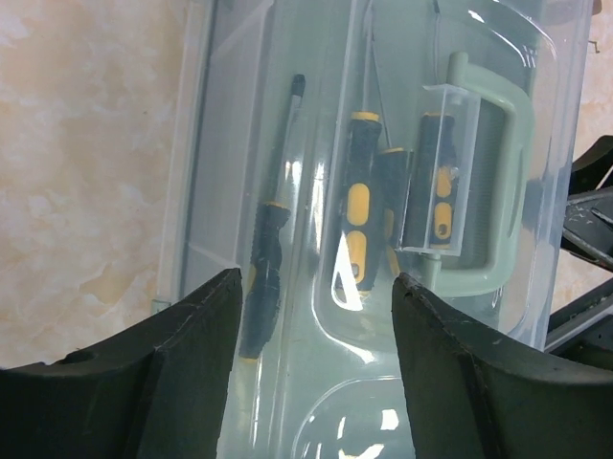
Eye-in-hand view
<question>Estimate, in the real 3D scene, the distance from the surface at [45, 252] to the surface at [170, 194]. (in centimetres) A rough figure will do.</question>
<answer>My estimate is 10cm.</answer>
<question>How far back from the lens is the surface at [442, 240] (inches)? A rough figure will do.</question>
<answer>Looks like 8in.</answer>
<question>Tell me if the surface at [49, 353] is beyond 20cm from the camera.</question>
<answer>Yes</answer>
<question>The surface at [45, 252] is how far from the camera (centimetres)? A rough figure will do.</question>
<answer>The depth is 32cm.</answer>
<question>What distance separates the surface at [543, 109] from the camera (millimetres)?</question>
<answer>That's 223mm.</answer>
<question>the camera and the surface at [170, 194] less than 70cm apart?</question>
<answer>Yes</answer>
